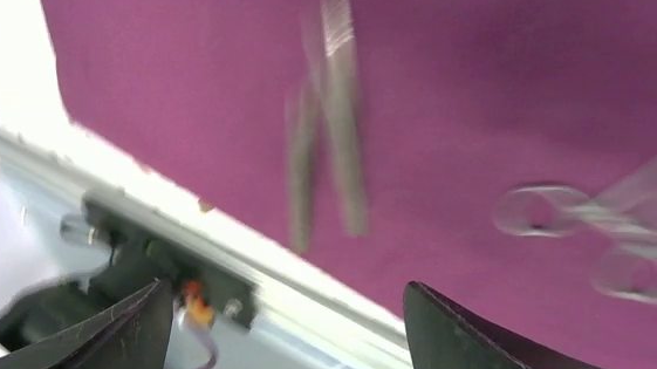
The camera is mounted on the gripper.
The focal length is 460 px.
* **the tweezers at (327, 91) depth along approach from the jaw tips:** 10.6 cm
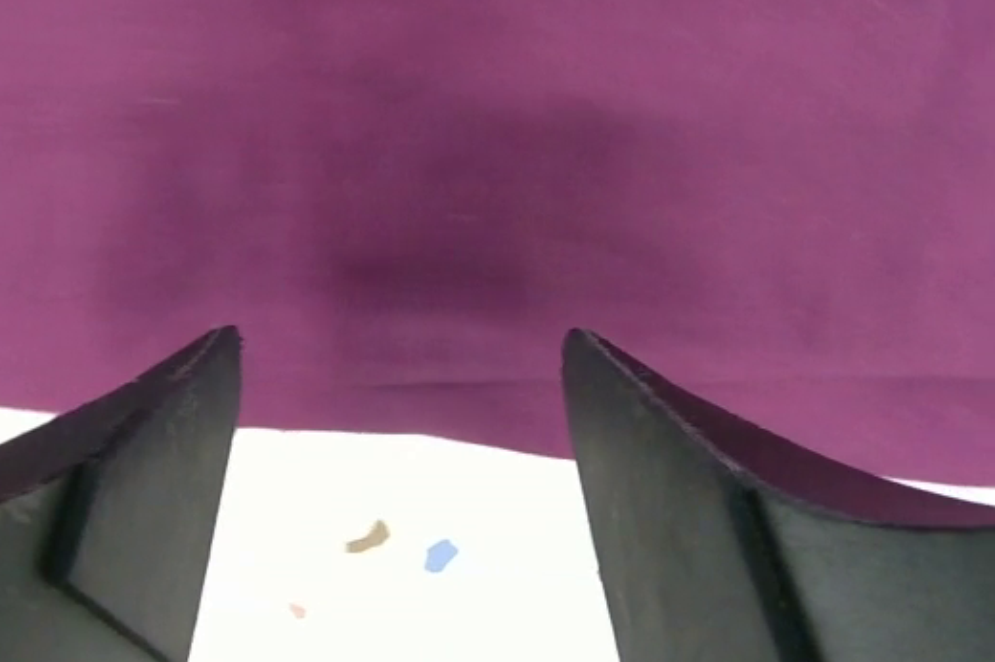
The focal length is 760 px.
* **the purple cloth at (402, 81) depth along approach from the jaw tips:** 5.4 cm
